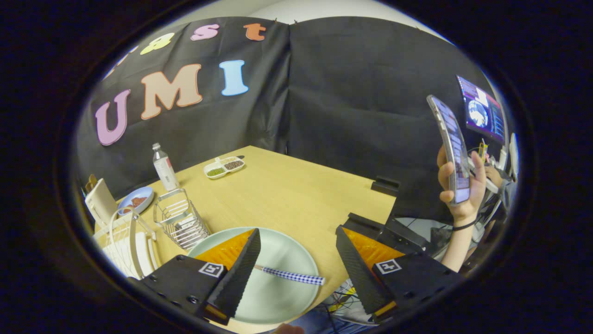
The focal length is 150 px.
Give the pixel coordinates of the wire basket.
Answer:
(181, 223)

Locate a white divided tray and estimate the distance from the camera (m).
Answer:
[223, 167], 0.574 m

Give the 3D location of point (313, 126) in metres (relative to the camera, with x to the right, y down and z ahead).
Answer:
(0.104, -0.401, 1.093)

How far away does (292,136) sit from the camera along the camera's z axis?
125.0 centimetres

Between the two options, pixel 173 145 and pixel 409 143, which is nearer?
pixel 173 145

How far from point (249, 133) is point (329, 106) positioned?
0.592m

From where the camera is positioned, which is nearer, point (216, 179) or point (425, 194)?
point (216, 179)

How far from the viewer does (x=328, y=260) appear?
203 mm

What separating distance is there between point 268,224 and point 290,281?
15.4 cm

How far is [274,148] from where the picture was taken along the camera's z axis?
112.7 cm

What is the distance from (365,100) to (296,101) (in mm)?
548

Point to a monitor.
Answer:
(484, 112)

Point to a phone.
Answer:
(451, 149)

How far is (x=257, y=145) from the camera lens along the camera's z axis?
1.054 meters

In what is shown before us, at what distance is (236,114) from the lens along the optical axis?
867 millimetres

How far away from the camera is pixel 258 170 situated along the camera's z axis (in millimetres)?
557

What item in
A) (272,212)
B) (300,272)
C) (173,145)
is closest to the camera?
(300,272)

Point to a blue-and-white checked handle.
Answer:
[291,276]

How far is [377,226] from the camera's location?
0.772ft

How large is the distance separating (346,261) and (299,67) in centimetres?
136.3

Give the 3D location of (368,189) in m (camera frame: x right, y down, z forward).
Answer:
(0.190, 0.050, 0.390)

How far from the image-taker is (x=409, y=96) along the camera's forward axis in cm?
61.8

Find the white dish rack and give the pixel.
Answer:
(124, 246)
